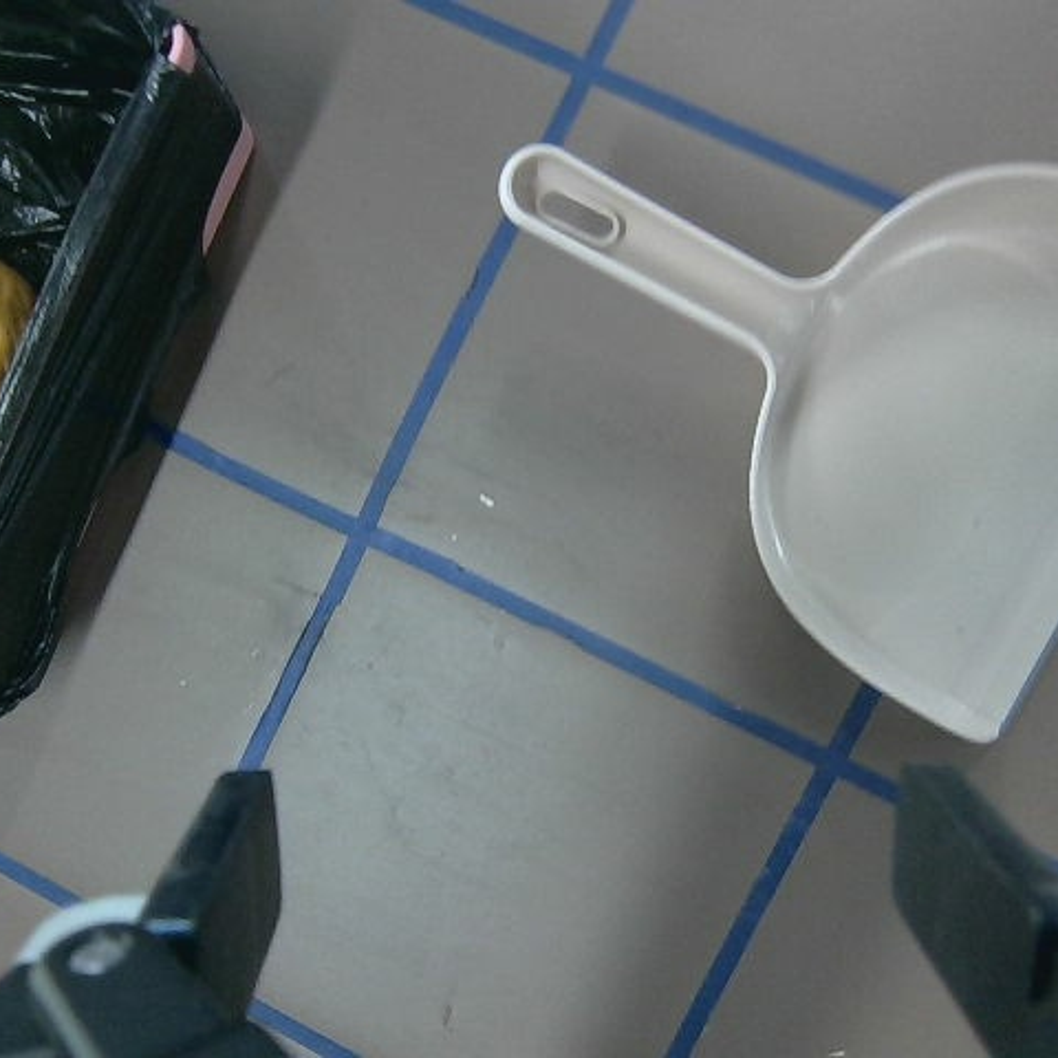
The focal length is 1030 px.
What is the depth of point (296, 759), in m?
0.499
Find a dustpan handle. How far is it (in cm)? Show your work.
Position in the image: (554, 197)
Edge pixels: (505, 164), (797, 333)
Size in the image = sqrt((797 - 505)^2 + (333 - 164)^2) = 337 px
Physical size: about 14.0 cm
Distance = focal length * physical size / size in the image = 1030 * 14.0 / 337 = 42.8 cm
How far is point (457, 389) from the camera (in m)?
0.482
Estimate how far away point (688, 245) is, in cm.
42.1
